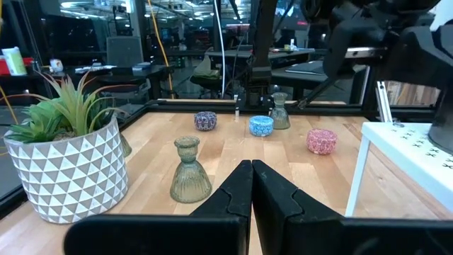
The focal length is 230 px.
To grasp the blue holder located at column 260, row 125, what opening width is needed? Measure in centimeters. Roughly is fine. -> 6 centimeters.
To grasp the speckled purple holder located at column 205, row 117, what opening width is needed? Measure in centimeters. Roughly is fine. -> 6 centimeters.
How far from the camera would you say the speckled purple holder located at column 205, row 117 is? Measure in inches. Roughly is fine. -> 25 inches.
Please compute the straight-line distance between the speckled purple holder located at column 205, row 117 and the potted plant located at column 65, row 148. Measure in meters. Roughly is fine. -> 0.38 meters.
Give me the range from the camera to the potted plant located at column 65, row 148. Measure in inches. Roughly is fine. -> 11 inches.
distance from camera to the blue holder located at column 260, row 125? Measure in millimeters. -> 585 millimeters.
